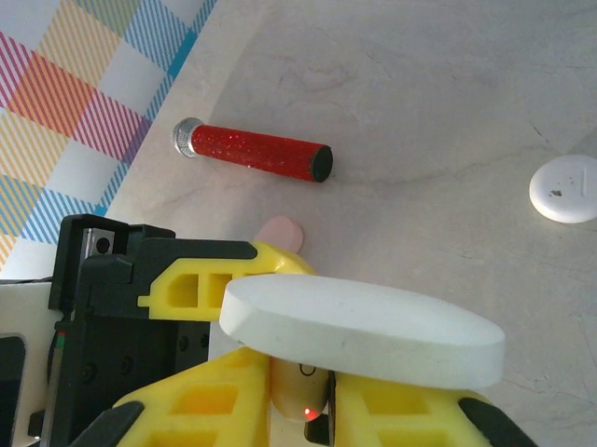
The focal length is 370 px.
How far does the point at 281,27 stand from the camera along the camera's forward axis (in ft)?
1.60

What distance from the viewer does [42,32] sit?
493mm

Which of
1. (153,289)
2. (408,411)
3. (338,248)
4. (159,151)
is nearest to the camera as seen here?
(408,411)

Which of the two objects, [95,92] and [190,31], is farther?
[190,31]

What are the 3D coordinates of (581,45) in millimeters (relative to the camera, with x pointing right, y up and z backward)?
(230, 144, -292)

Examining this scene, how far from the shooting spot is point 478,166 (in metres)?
0.31

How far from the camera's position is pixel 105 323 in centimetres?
12.2

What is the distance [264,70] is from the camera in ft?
1.58

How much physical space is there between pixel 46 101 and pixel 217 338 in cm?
42.7

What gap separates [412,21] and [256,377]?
0.42 meters

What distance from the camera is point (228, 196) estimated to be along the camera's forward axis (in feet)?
1.49

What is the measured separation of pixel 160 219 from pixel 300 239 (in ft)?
0.78

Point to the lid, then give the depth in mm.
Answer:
(364,331), 61 mm

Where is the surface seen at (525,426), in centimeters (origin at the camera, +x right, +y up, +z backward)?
(15.7, -13.6, -24.6)

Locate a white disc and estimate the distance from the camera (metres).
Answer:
(566, 188), 0.252 metres

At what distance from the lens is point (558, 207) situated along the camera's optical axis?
254mm

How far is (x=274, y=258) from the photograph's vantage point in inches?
4.46

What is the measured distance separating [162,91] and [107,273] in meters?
0.61

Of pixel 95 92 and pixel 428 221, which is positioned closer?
pixel 428 221
